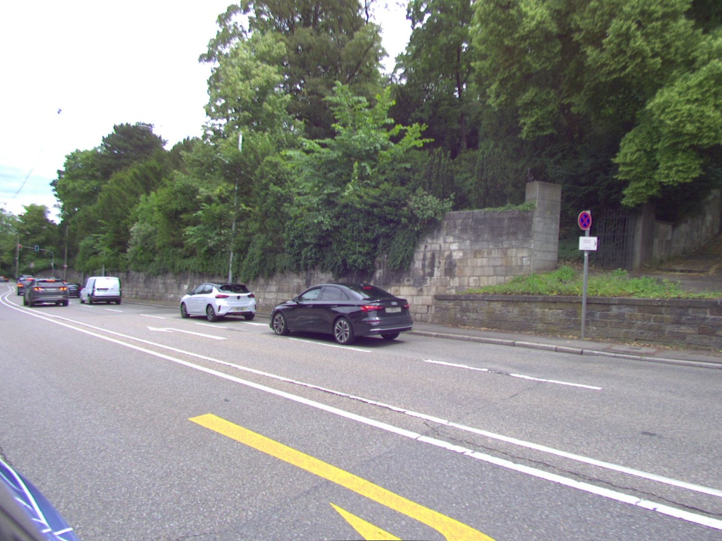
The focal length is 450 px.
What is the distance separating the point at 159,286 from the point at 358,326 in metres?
26.6

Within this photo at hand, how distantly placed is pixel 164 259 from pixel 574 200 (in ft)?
83.1

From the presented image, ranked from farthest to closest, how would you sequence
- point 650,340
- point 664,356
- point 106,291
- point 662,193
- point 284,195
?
point 106,291 → point 284,195 → point 662,193 → point 650,340 → point 664,356

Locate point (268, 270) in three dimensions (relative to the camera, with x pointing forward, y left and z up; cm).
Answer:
(2110, 426, 1)

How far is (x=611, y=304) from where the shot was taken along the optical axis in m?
10.1

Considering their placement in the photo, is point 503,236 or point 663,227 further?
point 663,227

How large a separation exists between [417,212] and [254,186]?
10530 mm

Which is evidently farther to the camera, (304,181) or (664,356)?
(304,181)

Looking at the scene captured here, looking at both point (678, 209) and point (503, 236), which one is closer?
point (503, 236)

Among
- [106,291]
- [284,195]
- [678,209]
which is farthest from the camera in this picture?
[106,291]

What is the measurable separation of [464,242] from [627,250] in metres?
6.65

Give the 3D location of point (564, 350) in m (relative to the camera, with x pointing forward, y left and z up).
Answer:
(9.42, -4.36, -1.66)

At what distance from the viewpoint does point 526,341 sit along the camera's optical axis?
399 inches

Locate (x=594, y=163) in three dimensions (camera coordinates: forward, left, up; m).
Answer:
(15.93, -8.51, 3.78)

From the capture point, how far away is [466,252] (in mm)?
13503

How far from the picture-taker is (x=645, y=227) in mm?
15101

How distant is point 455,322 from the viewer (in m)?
13.4

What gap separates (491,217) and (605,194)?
17.6 feet

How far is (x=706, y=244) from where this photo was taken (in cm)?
1975

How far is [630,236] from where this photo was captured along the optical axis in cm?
1536

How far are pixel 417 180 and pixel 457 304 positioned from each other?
4.37 meters

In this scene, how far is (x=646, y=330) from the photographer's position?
375 inches

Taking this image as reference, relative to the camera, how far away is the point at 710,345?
28.4 ft
